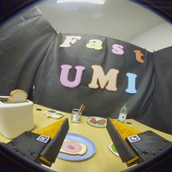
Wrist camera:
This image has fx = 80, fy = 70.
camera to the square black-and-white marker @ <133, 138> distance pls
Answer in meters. approximately 0.053 meters
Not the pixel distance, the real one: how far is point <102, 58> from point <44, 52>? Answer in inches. approximately 32.5 inches
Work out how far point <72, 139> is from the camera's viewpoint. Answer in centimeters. approximately 27.0 centimeters
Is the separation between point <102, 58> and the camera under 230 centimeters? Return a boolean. true
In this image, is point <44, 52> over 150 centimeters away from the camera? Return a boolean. false
